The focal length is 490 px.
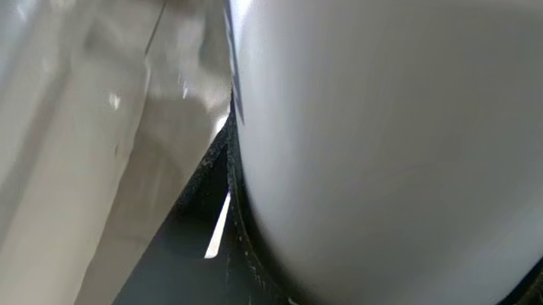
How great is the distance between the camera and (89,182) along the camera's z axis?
57.0 cm

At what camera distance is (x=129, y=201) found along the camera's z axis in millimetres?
607

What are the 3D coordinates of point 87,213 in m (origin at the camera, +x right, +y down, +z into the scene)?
(-0.207, 0.069, 0.576)

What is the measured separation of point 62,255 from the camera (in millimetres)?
529

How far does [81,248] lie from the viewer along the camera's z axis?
0.569m

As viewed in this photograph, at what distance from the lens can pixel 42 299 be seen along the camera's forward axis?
488 mm

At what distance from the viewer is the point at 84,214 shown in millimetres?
571

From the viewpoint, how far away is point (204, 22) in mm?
679

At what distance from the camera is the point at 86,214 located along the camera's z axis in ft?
1.888

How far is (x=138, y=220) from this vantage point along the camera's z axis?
602 millimetres
